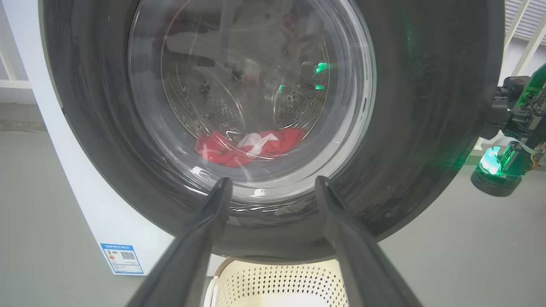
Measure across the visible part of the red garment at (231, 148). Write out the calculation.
True span ≈ 18.5 cm
Endpoints: (195, 150), (294, 146)
Span in pixels = sqrt((294 - 195)^2 + (150 - 146)^2) = 99 px
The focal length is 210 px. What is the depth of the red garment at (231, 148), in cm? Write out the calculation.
Distance = focal length * true span / span in pixels = 210 * 18.5 / 99 = 39.2 cm
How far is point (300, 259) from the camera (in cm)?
30.7
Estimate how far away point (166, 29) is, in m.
0.28
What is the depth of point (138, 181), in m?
0.32
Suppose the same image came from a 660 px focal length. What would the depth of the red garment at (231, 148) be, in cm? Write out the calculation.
Distance = focal length * true span / span in pixels = 660 * 18.5 / 99 = 123.3 cm
